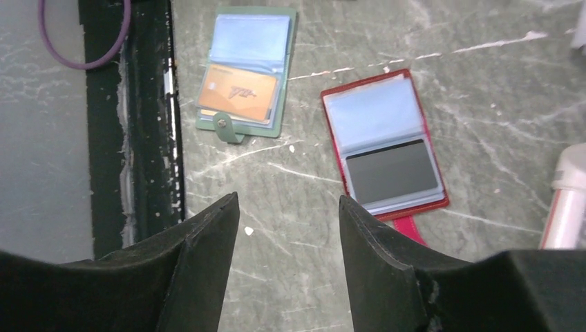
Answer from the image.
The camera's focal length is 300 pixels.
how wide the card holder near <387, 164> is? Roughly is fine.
4 inches
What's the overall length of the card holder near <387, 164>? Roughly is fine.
6 inches
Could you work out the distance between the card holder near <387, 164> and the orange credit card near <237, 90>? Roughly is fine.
8 inches
